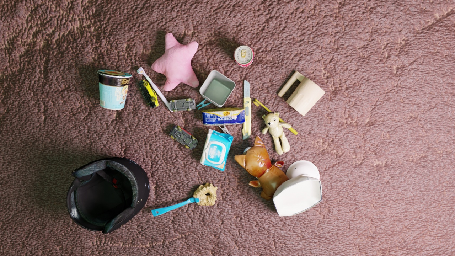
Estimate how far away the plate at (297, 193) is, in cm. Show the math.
Edges: (273, 195), (321, 195)
Real size ≈ 16.0 cm
Size in the image = 321 - 273 = 48 px
Focal length ≈ 330 px
Distance = focal length · real size / size in the image = 330 · 16.0 / 48 = 110.0 cm
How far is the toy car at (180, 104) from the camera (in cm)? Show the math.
Edges: (169, 106), (195, 104)
Real size ≈ 9.0 cm
Size in the image = √((195 - 169)² + (106 - 104)²) = 26 px
Distance = focal length · real size / size in the image = 330 · 9.0 / 26 = 114.2 cm
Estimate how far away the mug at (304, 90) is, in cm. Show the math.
Edges: (287, 81), (315, 103)
Real size ≈ 12.0 cm
Size in the image = √((315 - 287)² + (103 - 81)²) = 36 px
Distance = focal length · real size / size in the image = 330 · 12.0 / 36 = 110.0 cm
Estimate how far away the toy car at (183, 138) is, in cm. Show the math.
Edges: (171, 129), (196, 146)
Real size ≈ 10.7 cm
Size in the image = √((196 - 171)² + (146 - 129)²) = 30 px
Distance = focal length · real size / size in the image = 330 · 10.7 / 30 = 117.7 cm
